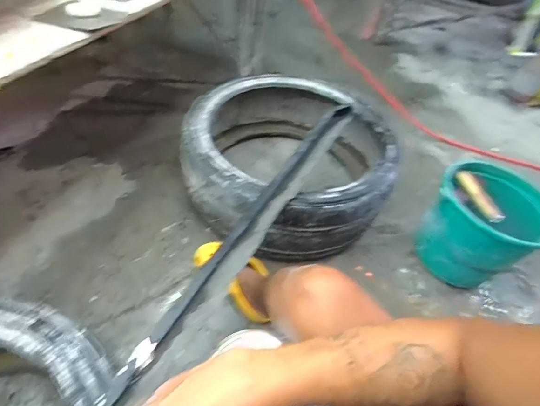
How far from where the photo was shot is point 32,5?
61.6 cm

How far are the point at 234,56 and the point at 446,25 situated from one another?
1508 mm

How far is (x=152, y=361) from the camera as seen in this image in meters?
0.50

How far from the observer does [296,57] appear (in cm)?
176.5

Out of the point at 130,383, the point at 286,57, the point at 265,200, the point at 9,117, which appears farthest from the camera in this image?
the point at 286,57

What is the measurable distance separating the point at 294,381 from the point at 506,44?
201.7cm

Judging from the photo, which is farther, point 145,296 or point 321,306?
point 145,296

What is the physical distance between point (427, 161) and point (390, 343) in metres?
1.26

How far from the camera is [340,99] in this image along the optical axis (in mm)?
1083

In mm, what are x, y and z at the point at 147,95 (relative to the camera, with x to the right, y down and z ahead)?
(-553, -483, 1451)

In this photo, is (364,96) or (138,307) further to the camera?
(364,96)

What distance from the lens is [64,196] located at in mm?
970

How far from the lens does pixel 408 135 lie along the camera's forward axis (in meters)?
1.39

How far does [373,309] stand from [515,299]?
32.11 inches

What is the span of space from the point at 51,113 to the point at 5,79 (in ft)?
2.99

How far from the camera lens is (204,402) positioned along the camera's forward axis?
0.27 m

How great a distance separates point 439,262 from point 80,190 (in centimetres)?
107.0

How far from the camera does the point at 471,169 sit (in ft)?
3.17

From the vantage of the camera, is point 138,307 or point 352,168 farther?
point 352,168

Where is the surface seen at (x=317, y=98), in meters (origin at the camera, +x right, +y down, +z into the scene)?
(0.165, -0.364, 1.133)

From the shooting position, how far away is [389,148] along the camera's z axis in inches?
36.32

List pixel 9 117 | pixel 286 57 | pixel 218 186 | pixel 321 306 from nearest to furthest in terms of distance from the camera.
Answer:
pixel 321 306
pixel 218 186
pixel 9 117
pixel 286 57

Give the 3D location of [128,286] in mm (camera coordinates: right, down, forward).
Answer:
(-353, 206, 824)
